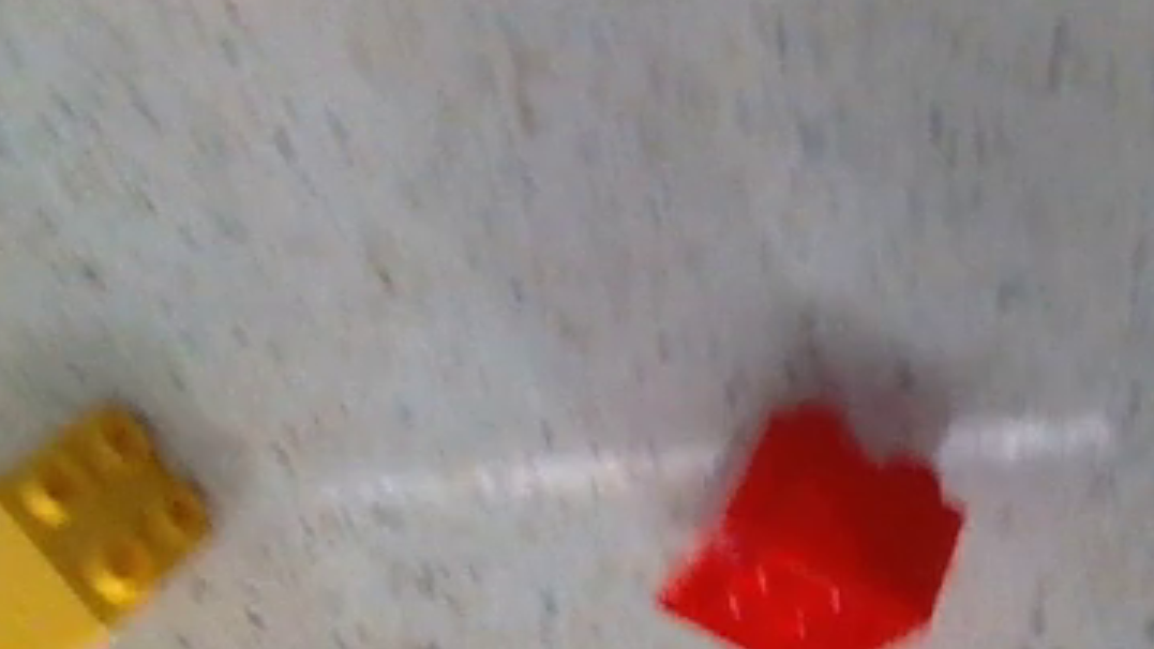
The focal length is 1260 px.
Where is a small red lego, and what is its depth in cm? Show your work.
Position in the image: (818, 541)
Edges: (731, 498), (930, 617)
Span in pixels = √((930 - 731)² + (617 - 498)²) = 232 px
Real span ≈ 3.1 cm
Depth = focal length · real span / span in pixels = 1260 · 3.1 / 232 = 16.8 cm
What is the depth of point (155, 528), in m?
0.214
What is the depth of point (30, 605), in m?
0.199
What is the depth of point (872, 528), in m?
0.174
